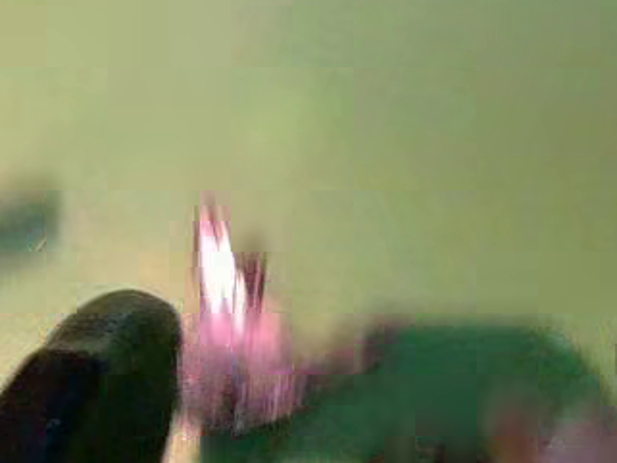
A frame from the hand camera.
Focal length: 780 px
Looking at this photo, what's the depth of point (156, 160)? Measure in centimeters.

About 15.4 centimeters

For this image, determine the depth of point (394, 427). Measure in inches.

About 5.0 inches

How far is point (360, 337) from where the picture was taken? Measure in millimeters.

About 135 millimeters

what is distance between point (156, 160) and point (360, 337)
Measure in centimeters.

About 5.4 centimeters

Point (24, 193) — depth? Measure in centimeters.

About 14.9 centimeters

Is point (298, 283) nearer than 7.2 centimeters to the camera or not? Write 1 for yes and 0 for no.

0

